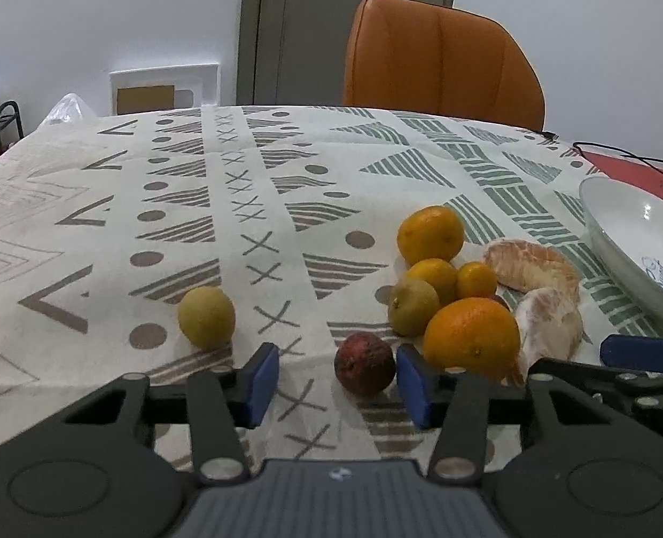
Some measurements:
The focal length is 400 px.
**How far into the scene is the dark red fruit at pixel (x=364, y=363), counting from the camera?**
It's 6.0 inches away.

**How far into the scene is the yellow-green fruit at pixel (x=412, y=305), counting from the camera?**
It's 7.1 inches away.

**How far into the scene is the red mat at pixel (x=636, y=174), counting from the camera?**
It's 19.4 inches away.

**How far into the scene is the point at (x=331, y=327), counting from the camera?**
It's 7.4 inches away.

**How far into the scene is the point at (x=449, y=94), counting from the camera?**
It's 28.6 inches away.

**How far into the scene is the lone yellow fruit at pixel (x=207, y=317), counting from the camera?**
It's 6.3 inches away.

